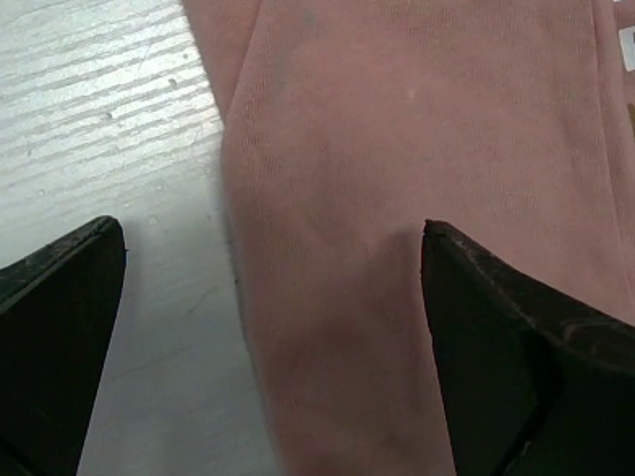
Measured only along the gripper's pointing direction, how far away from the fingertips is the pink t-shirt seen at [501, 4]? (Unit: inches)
Looks like 2.4 inches.
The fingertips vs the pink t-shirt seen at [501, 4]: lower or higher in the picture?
The fingertips are lower in the picture.
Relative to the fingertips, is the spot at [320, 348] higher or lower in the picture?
In the picture, the spot at [320, 348] appears lower than the fingertips.
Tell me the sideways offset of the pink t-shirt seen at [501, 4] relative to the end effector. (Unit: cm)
Looks like 6.2 centimeters to the right.
